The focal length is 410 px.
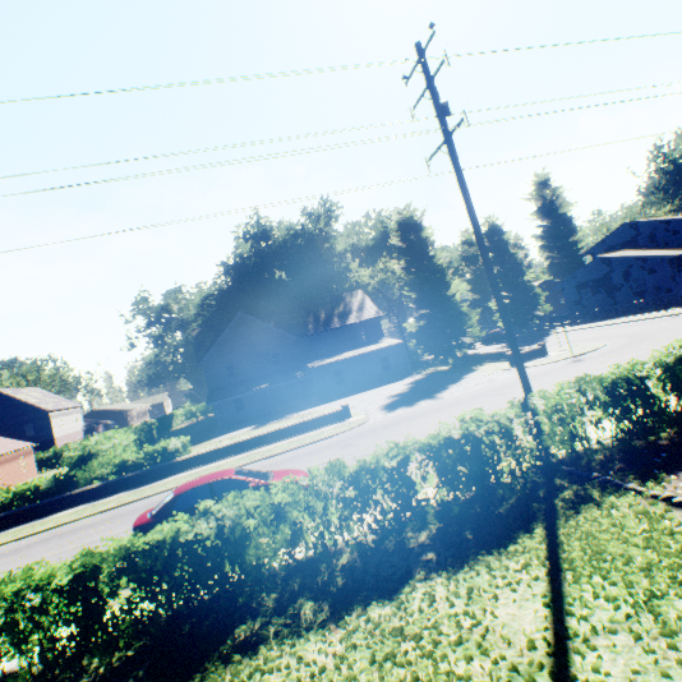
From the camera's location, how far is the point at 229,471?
11.7 m

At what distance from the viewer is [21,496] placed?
21.2 meters

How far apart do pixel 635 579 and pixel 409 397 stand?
21463mm

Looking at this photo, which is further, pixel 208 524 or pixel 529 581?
pixel 208 524

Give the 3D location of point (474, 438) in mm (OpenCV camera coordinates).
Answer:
(2770, 2028, 8779)

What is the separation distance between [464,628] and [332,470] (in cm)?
345

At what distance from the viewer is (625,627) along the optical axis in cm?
502

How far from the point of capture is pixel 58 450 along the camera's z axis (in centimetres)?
4853

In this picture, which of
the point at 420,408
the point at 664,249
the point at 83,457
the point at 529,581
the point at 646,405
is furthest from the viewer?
the point at 664,249

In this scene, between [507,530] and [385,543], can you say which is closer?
[507,530]

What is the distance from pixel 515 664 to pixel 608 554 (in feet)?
8.60

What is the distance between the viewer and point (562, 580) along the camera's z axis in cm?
620

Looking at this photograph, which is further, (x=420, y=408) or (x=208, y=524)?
(x=420, y=408)

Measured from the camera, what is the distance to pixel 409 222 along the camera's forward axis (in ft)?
122

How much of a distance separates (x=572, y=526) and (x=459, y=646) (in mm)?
3231

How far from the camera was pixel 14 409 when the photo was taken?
50.8 m

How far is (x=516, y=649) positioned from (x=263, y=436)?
1982cm

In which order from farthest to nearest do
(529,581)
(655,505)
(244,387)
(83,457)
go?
(244,387)
(83,457)
(655,505)
(529,581)

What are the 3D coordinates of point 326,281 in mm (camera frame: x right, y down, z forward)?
(-2268, -8671, 58699)

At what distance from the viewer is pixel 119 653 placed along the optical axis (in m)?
7.21

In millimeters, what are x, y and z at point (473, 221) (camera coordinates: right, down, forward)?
(3653, -3344, 11377)

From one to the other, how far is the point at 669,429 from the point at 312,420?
1732 cm

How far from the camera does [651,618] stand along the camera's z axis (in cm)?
507
